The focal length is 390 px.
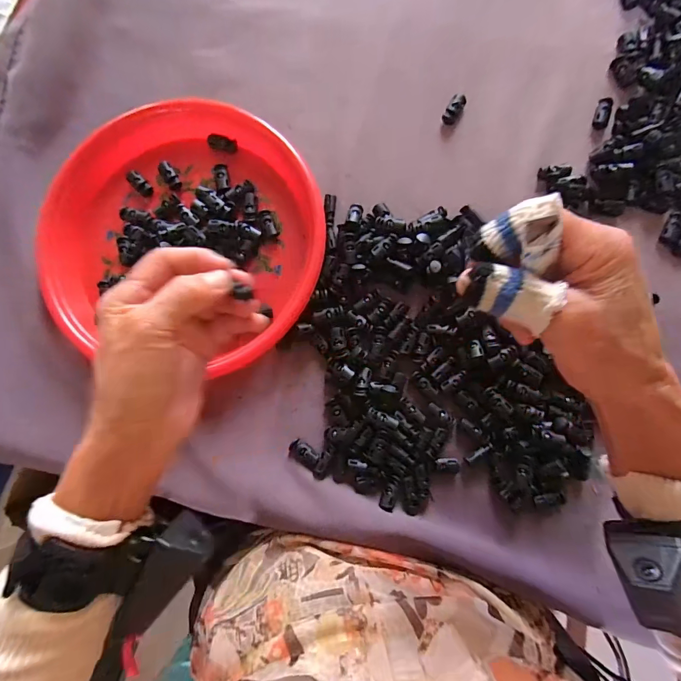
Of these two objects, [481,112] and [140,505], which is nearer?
[140,505]

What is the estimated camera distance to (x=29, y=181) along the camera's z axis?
382 millimetres

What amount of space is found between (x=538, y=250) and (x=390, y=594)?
0.836 feet

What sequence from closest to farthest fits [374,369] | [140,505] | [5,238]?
1. [140,505]
2. [374,369]
3. [5,238]

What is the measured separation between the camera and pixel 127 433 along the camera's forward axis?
0.207 metres

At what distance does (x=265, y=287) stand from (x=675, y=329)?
1.226 ft

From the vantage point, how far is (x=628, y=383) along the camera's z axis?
189 mm

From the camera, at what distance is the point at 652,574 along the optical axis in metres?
0.191

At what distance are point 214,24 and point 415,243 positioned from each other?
1.072 feet

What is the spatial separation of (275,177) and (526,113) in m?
0.253

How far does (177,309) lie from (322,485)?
8.21 inches

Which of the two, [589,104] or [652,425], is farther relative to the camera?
[589,104]

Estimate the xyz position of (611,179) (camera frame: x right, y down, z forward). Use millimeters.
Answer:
(245, -146, 352)

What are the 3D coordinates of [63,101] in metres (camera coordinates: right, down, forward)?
(-0.279, -0.240, 0.390)

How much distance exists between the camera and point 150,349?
19.9cm

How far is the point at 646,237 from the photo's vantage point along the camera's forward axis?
1.172 feet

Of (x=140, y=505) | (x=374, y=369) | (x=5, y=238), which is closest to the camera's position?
(x=140, y=505)

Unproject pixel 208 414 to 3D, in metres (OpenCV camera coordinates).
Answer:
(-0.117, 0.066, 0.344)

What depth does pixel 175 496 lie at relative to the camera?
34.4cm

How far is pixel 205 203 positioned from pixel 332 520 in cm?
30.6

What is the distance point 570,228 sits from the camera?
18.7 cm

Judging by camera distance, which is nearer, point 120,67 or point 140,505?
point 140,505

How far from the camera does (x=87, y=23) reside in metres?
0.388
